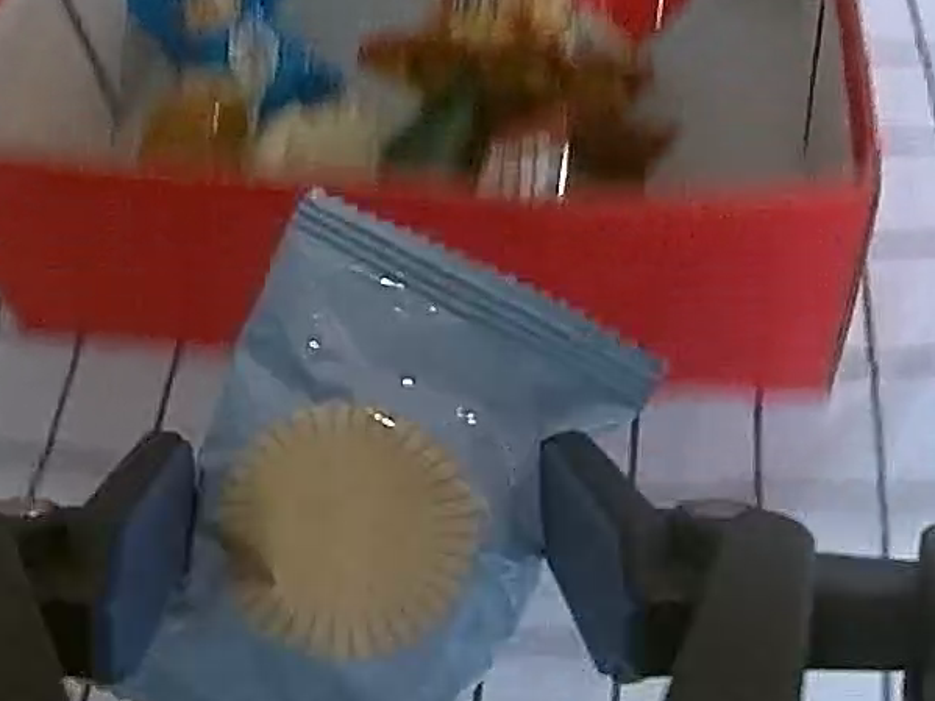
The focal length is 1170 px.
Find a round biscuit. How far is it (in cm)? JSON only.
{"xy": [381, 498], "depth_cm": 13.6}
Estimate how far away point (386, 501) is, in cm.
13.6
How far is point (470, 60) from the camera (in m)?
0.391
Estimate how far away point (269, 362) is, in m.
0.145
